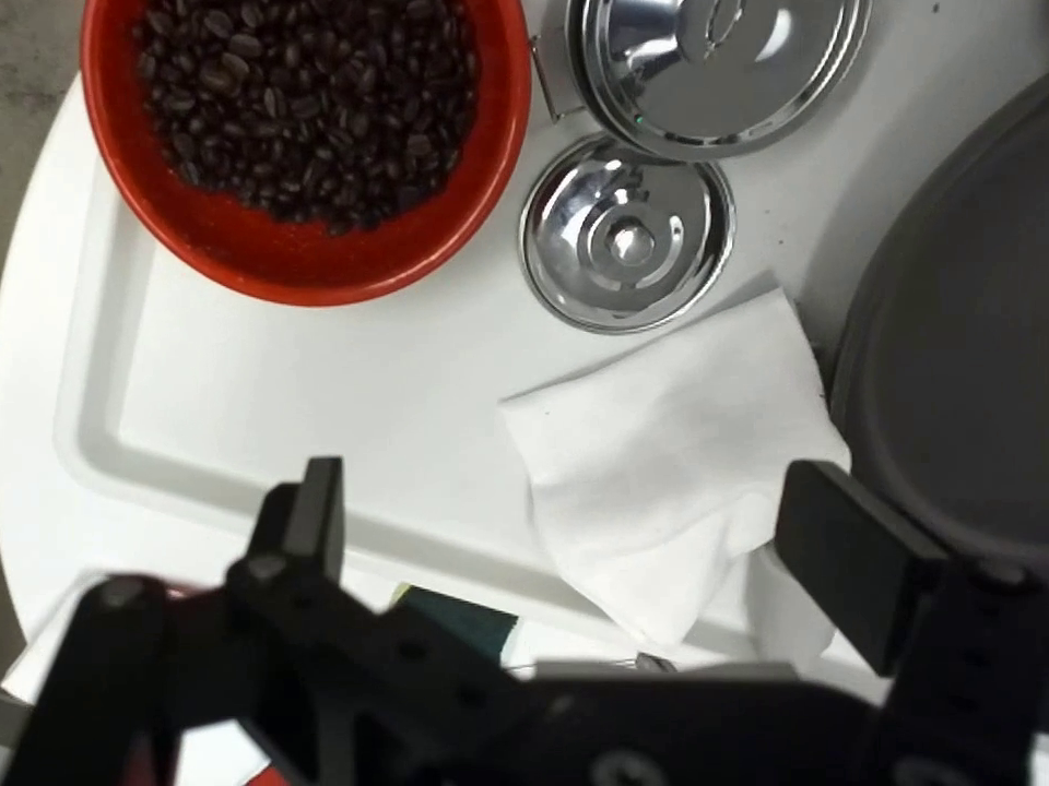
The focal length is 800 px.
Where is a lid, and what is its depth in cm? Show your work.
Pixel: (627, 227)
Endpoints: (524, 210), (720, 268)
Size in the image = √((720 - 524)² + (268 - 210)²) = 204 px
True size ≈ 8.9 cm
Distance = focal length × true size / size in the image = 800 × 8.9 / 204 = 34.9 cm
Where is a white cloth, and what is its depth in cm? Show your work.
Pixel: (661, 440)
Endpoints: (542, 542), (829, 422)
Size in the image = √((829 - 542)² + (542 - 422)²) = 311 px
True size ≈ 13.0 cm
Distance = focal length × true size / size in the image = 800 × 13.0 / 311 = 33.4 cm
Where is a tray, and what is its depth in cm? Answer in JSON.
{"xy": [224, 385], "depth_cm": 39.9}
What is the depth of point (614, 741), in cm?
7.7
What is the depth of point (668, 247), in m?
0.345
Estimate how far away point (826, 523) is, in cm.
14.5
